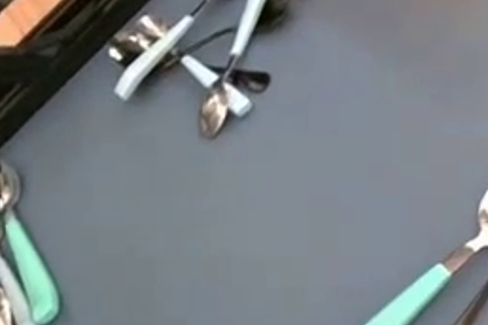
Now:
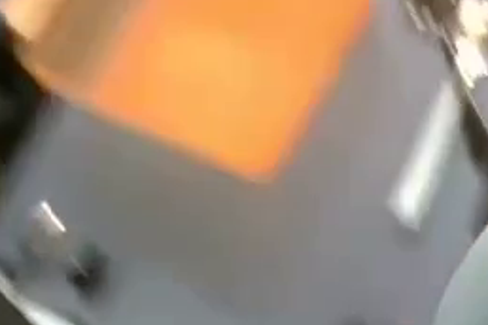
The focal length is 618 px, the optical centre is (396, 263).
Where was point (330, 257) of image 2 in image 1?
out of view
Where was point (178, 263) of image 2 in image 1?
[378, 43]
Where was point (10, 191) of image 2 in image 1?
out of view
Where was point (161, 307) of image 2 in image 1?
[350, 79]
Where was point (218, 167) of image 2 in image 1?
out of view
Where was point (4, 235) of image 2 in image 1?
out of view
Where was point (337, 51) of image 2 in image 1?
out of view
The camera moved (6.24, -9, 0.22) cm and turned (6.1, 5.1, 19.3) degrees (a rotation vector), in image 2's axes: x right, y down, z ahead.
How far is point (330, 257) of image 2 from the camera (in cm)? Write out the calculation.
Match in image 1: out of view, so can't triangulate
Depth by eye: about 38.8 cm
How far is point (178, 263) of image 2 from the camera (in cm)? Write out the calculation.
Match in image 1: (378, 43)
Lens distortion: small
Corrected for the turn = (378, 43) rotated by (-6.1, -5.1, -19.3) degrees = (265, 138)
Parallax in y = 138 - 263 = -125 px
Pixels from centre = 138 - 263 = -125 px
Depth = (focal length * move down - pixels from centre * move ahead) / parallax = (618 * (-9) - (-125) * 0.22) / (-125) = (-5562 - (-27.5)) / (-125) = -5534.5 / (-125) = 44.3 cm
